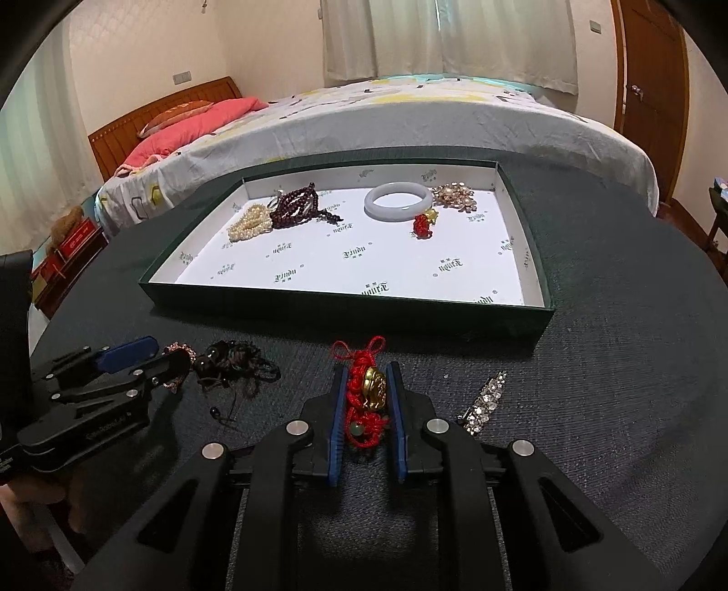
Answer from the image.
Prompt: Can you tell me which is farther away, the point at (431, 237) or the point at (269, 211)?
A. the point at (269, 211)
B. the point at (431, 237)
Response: A

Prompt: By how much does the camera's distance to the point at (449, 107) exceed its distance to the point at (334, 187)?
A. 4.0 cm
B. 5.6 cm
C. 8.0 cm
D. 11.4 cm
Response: C

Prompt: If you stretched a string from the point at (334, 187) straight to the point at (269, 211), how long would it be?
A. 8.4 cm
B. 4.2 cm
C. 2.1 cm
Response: A

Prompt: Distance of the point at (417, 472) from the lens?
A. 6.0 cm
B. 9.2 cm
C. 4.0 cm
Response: A

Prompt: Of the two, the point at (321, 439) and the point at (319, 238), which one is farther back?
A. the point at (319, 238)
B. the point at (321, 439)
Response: A

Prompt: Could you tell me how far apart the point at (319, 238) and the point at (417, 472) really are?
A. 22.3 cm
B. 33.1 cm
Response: A

